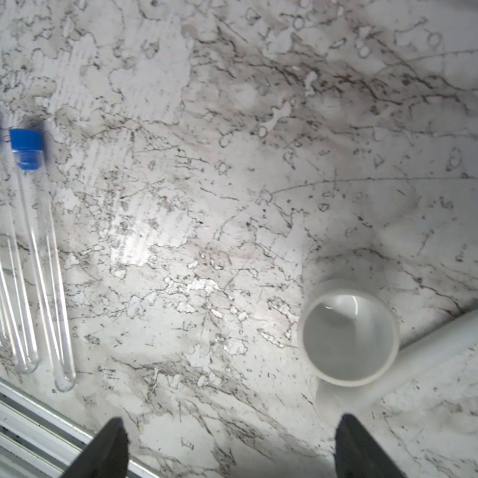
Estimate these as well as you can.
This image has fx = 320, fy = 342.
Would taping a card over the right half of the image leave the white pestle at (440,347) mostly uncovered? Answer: No
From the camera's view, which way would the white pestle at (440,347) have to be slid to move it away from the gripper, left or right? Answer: Right
